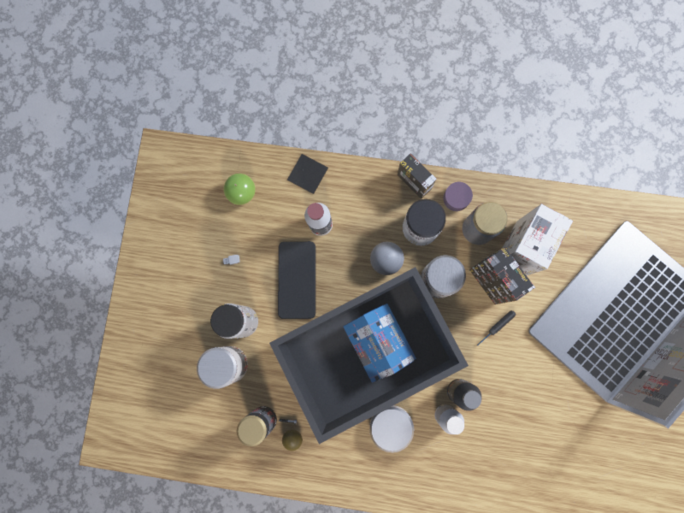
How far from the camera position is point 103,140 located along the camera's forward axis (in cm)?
202.7

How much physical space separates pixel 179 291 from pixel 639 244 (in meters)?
0.930

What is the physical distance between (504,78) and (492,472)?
1.385 metres

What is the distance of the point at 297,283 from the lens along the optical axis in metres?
1.173

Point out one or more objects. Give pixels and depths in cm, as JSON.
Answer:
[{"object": "box", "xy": [380, 343], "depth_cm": 106.5}, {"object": "screwdriver", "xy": [500, 324], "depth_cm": 114.2}]

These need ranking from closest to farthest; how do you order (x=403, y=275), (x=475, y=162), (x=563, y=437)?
(x=403, y=275)
(x=563, y=437)
(x=475, y=162)

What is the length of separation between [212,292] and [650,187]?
1527 mm

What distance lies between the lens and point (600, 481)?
43.79 inches

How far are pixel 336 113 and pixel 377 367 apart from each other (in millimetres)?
1169

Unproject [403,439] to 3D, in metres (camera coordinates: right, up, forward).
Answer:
(0.118, -0.347, 1.102)

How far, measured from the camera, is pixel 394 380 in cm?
114.7

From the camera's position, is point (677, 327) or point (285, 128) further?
point (285, 128)

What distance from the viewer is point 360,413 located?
104.8 cm

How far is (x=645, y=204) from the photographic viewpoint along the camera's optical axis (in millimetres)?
1175

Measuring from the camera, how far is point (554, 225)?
101.2cm

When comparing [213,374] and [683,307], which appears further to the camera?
[683,307]

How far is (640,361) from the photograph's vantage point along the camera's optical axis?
112.6cm

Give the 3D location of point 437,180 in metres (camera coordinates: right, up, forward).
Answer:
(0.197, 0.156, 1.197)
